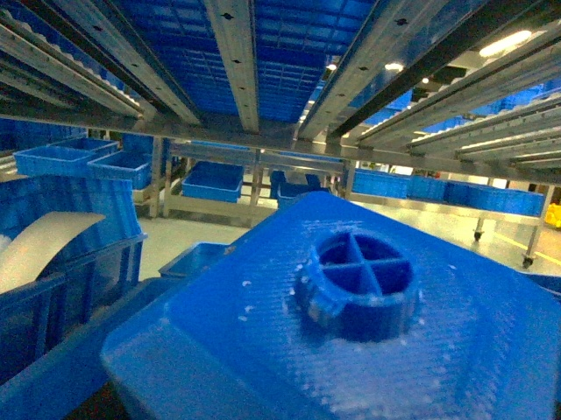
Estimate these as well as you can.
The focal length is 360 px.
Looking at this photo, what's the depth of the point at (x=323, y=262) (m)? Its depth is about 0.084 m.
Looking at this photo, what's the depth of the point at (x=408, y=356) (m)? Its depth is about 0.067 m.
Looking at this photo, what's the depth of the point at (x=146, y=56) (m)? Its depth is about 0.498 m.
